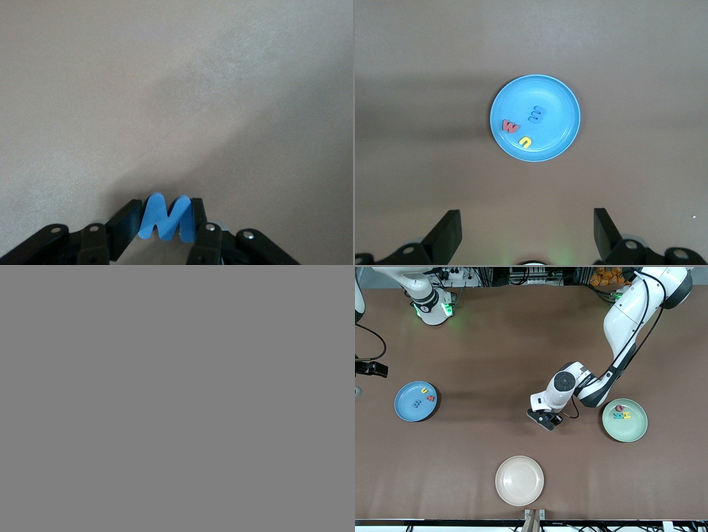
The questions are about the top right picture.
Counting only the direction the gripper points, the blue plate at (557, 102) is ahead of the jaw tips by 13.7 in.
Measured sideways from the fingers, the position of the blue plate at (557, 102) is 1.8 in to the right.
